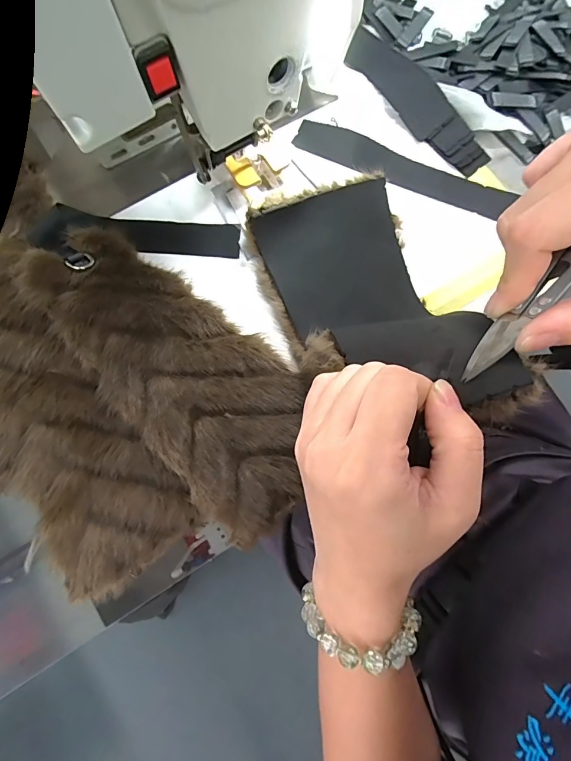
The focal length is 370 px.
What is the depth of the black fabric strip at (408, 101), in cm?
33.0
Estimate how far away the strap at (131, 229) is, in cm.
29.9
